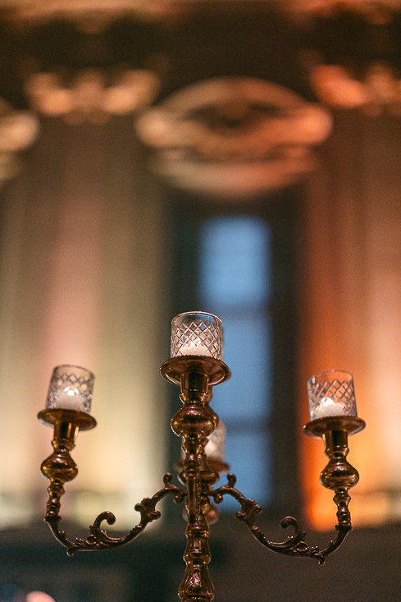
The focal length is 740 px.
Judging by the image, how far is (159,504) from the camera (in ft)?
9.50

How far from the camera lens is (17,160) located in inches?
147

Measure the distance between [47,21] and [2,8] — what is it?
11.4 inches

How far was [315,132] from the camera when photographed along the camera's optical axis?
3687mm

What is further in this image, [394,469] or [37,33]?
[37,33]

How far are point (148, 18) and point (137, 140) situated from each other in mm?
775

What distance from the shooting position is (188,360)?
1.53 m

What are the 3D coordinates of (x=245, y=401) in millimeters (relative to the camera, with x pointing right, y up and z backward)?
(191, -423, -3141)

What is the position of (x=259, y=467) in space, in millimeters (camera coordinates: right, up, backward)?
(238, -670, -2984)

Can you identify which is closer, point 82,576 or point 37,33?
point 82,576

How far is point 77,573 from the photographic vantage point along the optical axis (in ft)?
8.92

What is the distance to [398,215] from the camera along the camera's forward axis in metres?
3.36

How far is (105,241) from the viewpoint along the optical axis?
3.46 m

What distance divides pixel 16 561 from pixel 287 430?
3.83 feet

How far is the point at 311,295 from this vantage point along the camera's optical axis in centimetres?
328

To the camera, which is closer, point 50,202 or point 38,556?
point 38,556

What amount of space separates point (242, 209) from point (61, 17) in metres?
1.54

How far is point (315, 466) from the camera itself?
2907 mm

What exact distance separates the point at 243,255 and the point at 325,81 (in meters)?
1.05

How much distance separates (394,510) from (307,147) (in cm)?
180

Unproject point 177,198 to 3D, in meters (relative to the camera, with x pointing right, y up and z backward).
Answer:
(-0.11, 0.50, -3.62)
